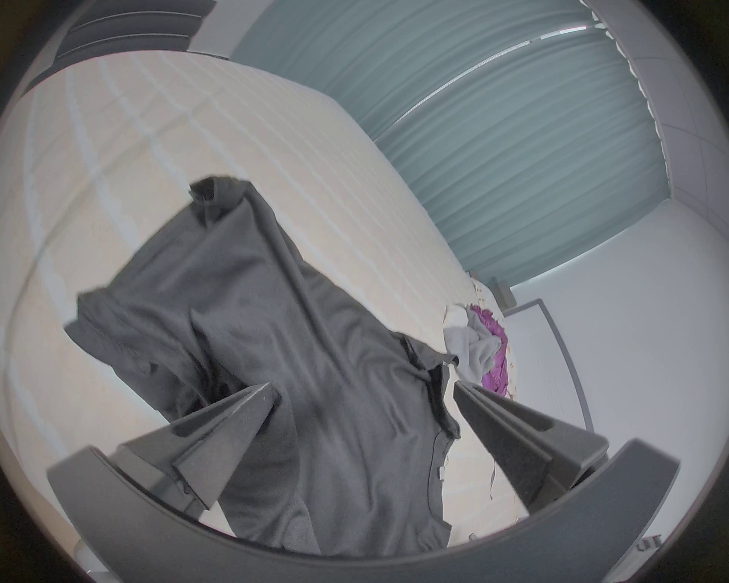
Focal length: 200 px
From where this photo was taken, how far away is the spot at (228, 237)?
Approx. 15.2 cm
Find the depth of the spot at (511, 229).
Approx. 129.5 cm
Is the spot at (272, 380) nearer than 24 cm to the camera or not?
Yes
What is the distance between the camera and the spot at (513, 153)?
Approx. 97.1 cm
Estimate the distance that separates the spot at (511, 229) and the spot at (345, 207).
Approx. 156.2 cm
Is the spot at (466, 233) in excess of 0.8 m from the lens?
Yes
